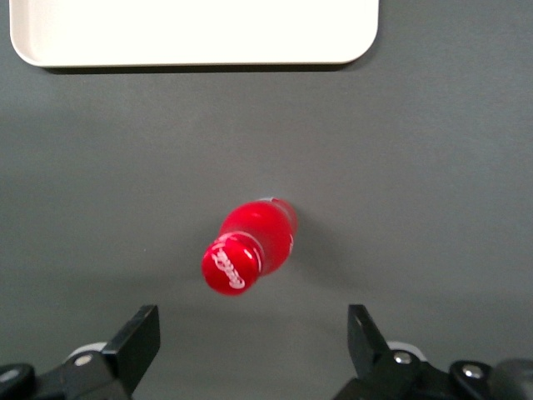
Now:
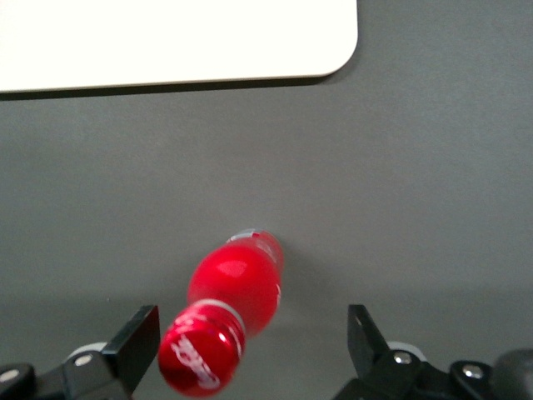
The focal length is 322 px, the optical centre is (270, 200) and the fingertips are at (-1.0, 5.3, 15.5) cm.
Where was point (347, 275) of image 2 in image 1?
[355, 243]
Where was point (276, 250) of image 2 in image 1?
[291, 213]
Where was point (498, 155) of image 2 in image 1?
[501, 143]
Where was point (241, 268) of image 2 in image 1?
[264, 215]
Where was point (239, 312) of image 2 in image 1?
[261, 244]
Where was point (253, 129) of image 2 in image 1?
[278, 109]
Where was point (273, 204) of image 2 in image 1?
[292, 176]
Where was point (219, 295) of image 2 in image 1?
[247, 230]
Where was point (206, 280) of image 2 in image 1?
[236, 222]
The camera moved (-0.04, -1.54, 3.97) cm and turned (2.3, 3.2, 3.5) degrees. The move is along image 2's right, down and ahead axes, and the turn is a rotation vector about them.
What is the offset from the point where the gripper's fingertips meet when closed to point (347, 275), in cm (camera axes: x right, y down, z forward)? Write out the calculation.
Same point in image 1: (355, 243)
Lens distortion: small
Without the rotation = (355, 243) rotated by (-2.3, -3.2, -3.5) degrees = (339, 251)
Shift in y = 251 - 275 = -24 px
Pixels from centre = 251 - 200 = 51 px
Depth = (focal length * move down - pixels from centre * move ahead) / shift = (322 * (-1.54) - 51 * 3.97) / (-24) = (-495.88 - 202.47) / (-24) = -698.35 / (-24) = 29.1 cm
Right of the camera = (x - centre x) * depth / focal length = (347 - 270) * 29.1 / 322 = 7.0 cm
Down from the camera = (y - centre y) * depth / focal length = (275 - 200) * 29.1 / 322 = 6.8 cm
From the fingertips = (right, down, depth) - fingertips = (7.0, 6.8, 29.1) - (-1.0, 5.3, 15.5) = (8.0, 1.5, 13.6) cm
Is that point where the fingertips would close? no
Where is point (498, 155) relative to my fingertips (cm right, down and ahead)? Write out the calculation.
Same point in image 1: (501, 143)
Lens distortion: small
Without the rotation = (501, 143) rotated by (-2.3, -3.2, -3.5) degrees = (470, 145)
Shift in x = 470 - 498 = -28 px
Pixels from centre = 470 - 270 = 200 px
Depth = (focal length * move right - pixels from centre * move ahead) / shift = (322 * (-0.04) - 200 * 3.97) / (-28) = (-12.88 - 794) / (-28) = -806.88 / (-28) = 28.8 cm
Right of the camera ≈ 20.7 cm
Down from the camera ≈ -4.1 cm
From the fingertips = (right, down, depth) - fingertips = (20.7, -4.1, 28.8) - (-1.0, 5.3, 15.5) = (21.7, -9.4, 13.3) cm
Is that point where the fingertips would close? no
